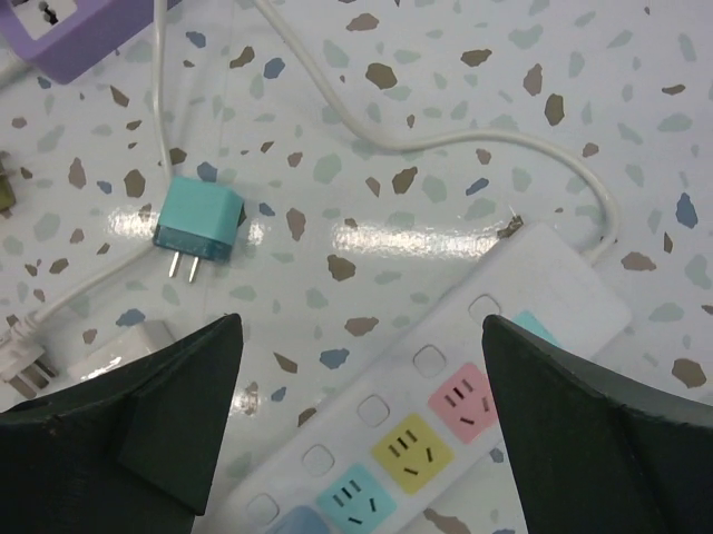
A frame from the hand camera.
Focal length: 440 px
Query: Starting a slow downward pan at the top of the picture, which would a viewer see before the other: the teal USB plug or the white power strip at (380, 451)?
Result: the teal USB plug
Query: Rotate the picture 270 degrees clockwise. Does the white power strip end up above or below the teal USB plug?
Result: above
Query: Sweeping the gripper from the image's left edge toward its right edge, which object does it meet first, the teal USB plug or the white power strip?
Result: the teal USB plug
